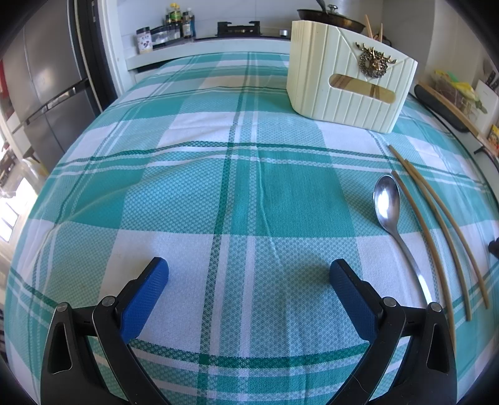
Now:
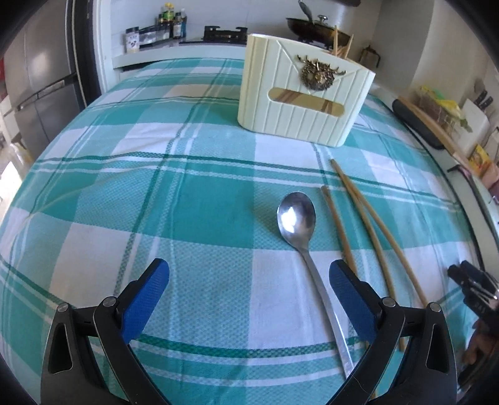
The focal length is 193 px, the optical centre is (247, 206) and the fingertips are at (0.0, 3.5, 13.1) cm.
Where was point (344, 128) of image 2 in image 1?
[394, 114]
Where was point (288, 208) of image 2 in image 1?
[381, 192]
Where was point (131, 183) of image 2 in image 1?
[197, 176]
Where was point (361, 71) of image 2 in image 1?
[408, 60]
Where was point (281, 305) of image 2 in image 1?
[389, 290]
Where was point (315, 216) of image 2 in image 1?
[399, 200]
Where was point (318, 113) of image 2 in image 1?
[374, 100]
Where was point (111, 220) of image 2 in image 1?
[179, 222]
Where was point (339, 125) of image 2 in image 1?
[391, 112]
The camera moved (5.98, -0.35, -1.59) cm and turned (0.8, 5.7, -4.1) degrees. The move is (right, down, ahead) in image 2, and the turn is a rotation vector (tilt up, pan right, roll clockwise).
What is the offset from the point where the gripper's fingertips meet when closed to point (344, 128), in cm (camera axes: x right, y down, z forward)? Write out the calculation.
Match in image 1: (394, 114)
Lens distortion: too large to triangulate
Depth by eye: about 21.9 cm
Right of the camera: about 12.8 cm
Down from the camera: about -10.4 cm
Offset = (right, down, depth) - fingertips = (12.8, -10.4, 21.9) - (0.0, 3.5, 13.1) = (12.8, -13.9, 8.8) cm
Between the fingers? no
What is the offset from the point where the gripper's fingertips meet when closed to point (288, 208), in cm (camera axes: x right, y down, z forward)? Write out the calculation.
Match in image 1: (381, 192)
Lens distortion: too large to triangulate
Depth by eye: about 14.7 cm
Right of the camera = (x - centre x) * depth / focal length = (288 - 247) * 14.7 / 193 = 3.1 cm
Down from the camera = (y - centre y) * depth / focal length = (208 - 206) * 14.7 / 193 = 0.2 cm
Offset = (right, down, depth) - fingertips = (3.1, 0.2, 14.7) - (0.0, 3.5, 13.1) = (3.1, -3.3, 1.6) cm
Between the fingers? no
